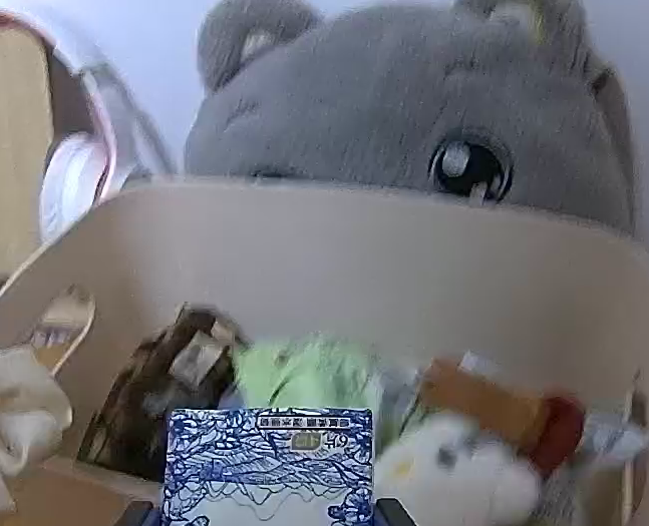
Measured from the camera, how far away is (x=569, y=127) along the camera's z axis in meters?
0.389

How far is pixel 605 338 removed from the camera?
0.372 metres

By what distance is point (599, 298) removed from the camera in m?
0.372

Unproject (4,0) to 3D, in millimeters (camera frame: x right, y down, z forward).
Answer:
(-218, -187, 456)

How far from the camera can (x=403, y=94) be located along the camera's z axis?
15.41 inches

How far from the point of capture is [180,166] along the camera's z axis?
0.502m

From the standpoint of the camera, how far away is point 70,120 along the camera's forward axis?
0.468 meters

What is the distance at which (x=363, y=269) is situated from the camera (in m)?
0.426

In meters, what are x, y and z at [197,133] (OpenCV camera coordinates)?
(-0.076, -0.079, 0.436)

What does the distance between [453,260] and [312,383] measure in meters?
0.132

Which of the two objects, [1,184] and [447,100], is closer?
[447,100]

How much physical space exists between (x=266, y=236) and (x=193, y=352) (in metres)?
0.080

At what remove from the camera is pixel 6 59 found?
1.497ft

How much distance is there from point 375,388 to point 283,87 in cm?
18.6

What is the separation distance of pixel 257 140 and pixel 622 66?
22.2cm

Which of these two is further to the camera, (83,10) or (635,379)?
(83,10)

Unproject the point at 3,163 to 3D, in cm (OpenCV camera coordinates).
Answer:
(-22.6, -7.3, 48.4)

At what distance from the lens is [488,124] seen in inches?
15.45

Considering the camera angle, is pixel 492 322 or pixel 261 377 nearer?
pixel 261 377

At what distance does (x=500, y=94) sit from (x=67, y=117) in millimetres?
279

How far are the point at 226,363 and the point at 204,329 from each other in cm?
2.7
